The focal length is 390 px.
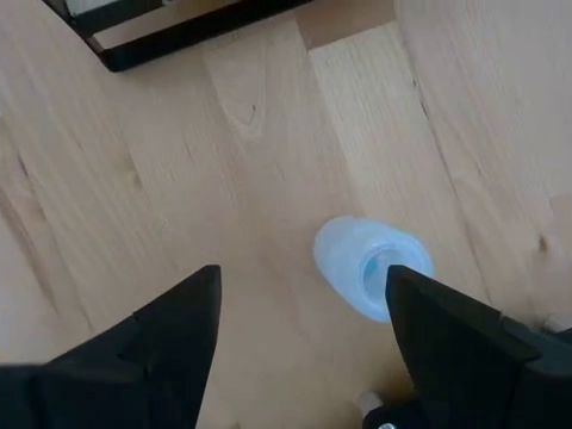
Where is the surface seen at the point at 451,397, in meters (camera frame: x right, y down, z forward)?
(0.034, 0.038, 0.080)

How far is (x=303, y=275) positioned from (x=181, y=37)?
4.91 inches

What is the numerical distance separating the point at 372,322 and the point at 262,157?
0.098 m

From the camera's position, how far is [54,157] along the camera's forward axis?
17.4cm

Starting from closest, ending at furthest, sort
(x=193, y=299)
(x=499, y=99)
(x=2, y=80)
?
(x=193, y=299), (x=2, y=80), (x=499, y=99)

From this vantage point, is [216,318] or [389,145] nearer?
[216,318]

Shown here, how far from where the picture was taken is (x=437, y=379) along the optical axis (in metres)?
0.085

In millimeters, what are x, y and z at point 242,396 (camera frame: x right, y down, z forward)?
(-22, 91, 191)

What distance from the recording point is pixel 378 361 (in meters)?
0.195

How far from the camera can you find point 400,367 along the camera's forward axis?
0.642 ft

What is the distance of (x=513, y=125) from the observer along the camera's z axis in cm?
19.2

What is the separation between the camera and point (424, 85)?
18.7 centimetres

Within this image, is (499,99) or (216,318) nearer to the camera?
(216,318)

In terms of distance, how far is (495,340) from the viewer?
0.216 ft

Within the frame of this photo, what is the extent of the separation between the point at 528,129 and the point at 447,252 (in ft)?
0.241

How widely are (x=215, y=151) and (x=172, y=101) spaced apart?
1.19 inches

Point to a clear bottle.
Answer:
[372,268]

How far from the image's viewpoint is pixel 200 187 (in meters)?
0.181
